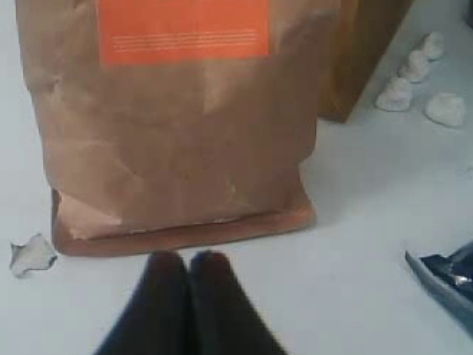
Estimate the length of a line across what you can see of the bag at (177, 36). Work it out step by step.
True size ≈ 12.4 cm
Opposite edges: (21, 54), (334, 19)
Apparent size = sqrt((334 - 21)^2 + (54 - 19)^2) = 315 px
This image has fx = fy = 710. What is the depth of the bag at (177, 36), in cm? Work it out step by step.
Distance = focal length * true size / apparent size = 710 * 12.4 / 315 = 27.9 cm
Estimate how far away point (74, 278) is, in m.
0.314
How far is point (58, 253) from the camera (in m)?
0.324
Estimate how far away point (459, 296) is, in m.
0.290
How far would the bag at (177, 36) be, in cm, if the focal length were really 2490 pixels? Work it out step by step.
Distance = focal length * true size / apparent size = 2490 * 12.4 / 315 = 98.0 cm
